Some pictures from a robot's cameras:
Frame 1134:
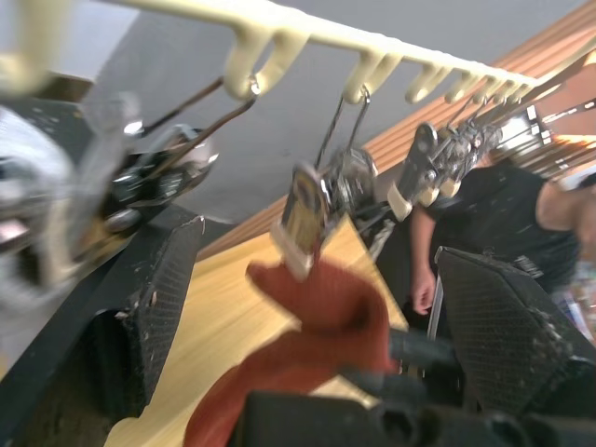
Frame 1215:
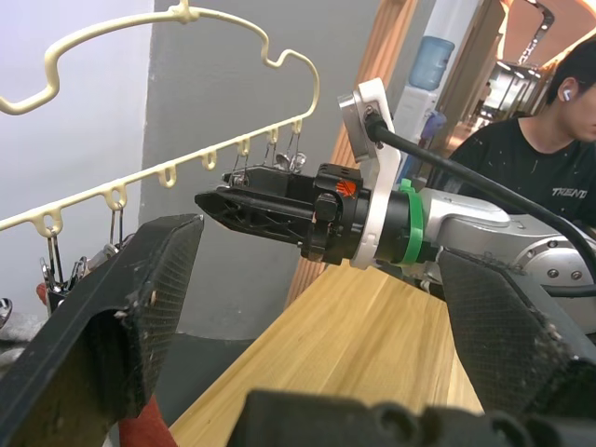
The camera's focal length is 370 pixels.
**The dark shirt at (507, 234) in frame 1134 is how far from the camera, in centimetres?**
Around 95.6 cm.

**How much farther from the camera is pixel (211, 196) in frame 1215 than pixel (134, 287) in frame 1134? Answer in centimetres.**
15.9 cm.

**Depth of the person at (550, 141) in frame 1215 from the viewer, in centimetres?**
Around 89.2 cm.

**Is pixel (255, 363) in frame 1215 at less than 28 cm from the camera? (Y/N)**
N.

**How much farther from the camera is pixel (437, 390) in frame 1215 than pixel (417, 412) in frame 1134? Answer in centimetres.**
40.9 cm.

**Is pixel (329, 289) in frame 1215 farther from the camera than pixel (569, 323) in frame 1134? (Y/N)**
Y.

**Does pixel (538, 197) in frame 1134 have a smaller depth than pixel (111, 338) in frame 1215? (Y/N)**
N.

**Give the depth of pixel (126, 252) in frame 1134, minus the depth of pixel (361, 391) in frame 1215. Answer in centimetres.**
-37.5 cm.

